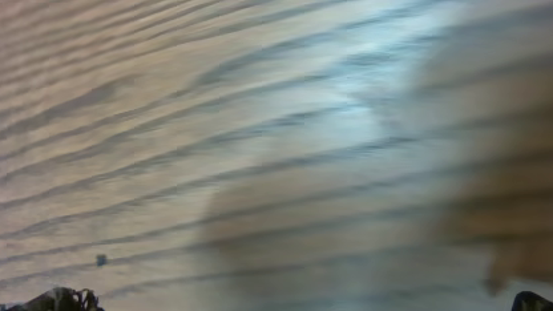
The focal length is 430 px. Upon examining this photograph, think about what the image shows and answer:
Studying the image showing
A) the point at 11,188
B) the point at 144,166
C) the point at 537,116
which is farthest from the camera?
the point at 11,188

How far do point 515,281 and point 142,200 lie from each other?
11.3cm

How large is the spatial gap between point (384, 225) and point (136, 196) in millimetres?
82

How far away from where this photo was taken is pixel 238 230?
13.4 centimetres

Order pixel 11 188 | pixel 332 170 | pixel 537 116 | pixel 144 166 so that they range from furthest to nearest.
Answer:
pixel 11 188 → pixel 144 166 → pixel 332 170 → pixel 537 116

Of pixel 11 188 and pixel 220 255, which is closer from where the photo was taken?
pixel 220 255

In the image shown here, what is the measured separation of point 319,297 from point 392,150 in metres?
0.049

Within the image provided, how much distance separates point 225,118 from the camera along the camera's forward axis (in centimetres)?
12.9

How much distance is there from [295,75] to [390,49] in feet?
0.087

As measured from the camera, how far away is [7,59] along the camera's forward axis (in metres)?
0.157

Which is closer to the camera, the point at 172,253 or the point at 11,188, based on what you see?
the point at 172,253

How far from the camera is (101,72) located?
0.143 m

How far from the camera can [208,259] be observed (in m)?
0.140

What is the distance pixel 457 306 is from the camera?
0.113m

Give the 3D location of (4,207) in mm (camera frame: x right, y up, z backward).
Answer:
(-104, -20, -170)

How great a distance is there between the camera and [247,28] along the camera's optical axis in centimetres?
12.2

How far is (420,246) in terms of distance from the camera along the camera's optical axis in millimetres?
114

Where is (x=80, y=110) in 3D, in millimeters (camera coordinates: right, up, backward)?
(-66, 15, -149)

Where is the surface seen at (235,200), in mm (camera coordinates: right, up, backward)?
(-12, -14, -133)

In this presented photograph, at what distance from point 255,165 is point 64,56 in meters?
0.077

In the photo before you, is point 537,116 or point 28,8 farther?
point 28,8

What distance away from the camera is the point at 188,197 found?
138mm
